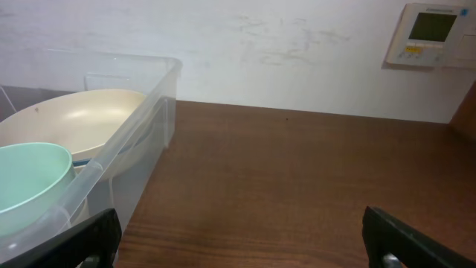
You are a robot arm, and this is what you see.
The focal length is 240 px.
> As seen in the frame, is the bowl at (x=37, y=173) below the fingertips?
No.
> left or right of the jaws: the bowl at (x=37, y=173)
Left for the bowl at (x=37, y=173).
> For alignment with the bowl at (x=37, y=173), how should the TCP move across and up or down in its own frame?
It's 16.0 centimeters left and 3.8 centimeters down in the gripper's frame.
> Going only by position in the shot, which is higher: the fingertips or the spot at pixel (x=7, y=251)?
In the shot, the fingertips appear higher than the spot at pixel (x=7, y=251).
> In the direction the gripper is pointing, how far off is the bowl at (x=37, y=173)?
Estimated 8.8 centimeters.
